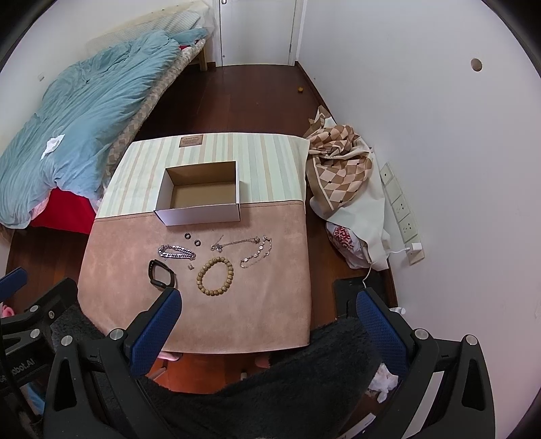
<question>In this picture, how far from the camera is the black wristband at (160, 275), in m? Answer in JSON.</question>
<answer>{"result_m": 0.393}</answer>
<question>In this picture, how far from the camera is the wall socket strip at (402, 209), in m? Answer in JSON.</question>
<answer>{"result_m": 0.710}</answer>
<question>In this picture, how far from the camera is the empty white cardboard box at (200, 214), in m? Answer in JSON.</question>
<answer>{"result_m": 0.421}</answer>
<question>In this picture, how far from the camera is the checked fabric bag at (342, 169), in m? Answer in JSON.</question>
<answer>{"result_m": 0.873}</answer>
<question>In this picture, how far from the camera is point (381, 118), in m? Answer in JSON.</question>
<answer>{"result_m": 0.755}</answer>
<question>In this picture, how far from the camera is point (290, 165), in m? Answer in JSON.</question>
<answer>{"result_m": 0.544}</answer>
